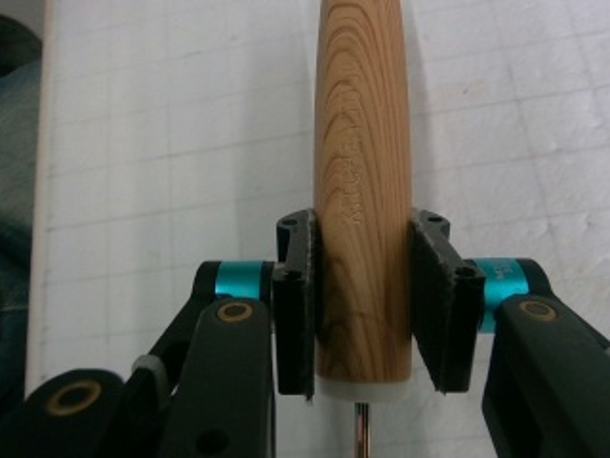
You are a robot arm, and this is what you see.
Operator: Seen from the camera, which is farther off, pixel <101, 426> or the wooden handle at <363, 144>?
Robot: The wooden handle at <363, 144>.
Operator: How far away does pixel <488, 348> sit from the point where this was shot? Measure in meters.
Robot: Around 0.104 m.
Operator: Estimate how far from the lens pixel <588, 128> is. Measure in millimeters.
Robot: Around 126 mm.
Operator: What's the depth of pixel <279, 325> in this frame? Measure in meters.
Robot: Around 0.069 m.
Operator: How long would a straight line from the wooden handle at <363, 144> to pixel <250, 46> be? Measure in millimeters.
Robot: Around 91 mm.
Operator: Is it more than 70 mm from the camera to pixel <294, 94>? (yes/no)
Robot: Yes.
